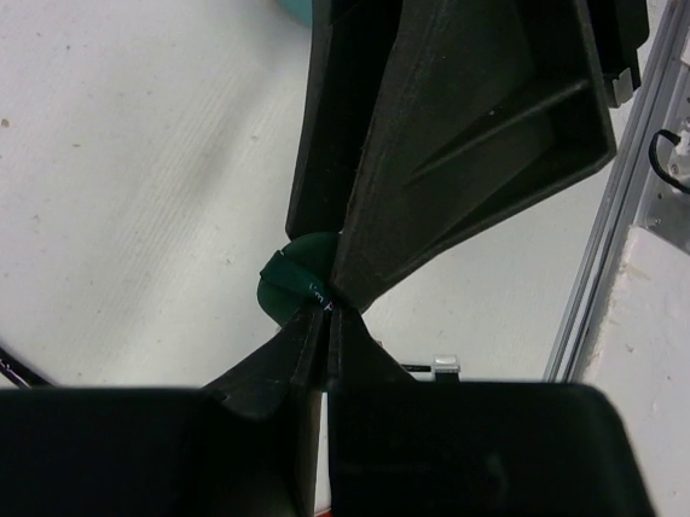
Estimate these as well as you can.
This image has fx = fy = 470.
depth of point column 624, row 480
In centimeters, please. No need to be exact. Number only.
3
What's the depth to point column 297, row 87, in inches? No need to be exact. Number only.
15
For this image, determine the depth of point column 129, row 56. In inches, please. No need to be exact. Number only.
14
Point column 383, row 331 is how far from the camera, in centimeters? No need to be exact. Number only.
40
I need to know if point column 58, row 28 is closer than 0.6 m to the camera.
yes
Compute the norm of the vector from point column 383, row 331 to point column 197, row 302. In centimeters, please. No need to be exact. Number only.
15
